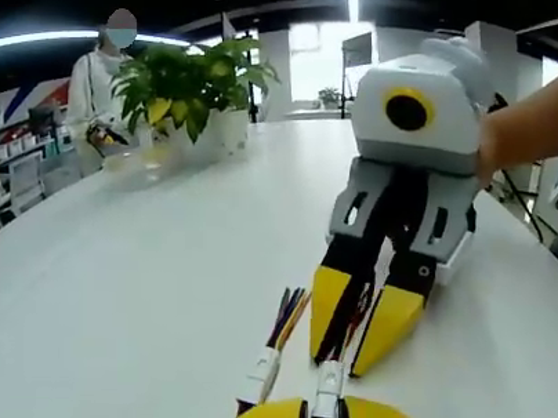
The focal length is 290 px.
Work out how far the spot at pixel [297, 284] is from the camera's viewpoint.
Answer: 19.9cm
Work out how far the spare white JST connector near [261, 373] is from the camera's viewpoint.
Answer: 12.6cm
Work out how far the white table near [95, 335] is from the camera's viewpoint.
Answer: 16.4cm
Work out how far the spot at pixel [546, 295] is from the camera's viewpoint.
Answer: 14.3cm
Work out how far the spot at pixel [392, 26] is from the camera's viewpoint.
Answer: 434.9cm
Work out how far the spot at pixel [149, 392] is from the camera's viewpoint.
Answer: 12.1cm
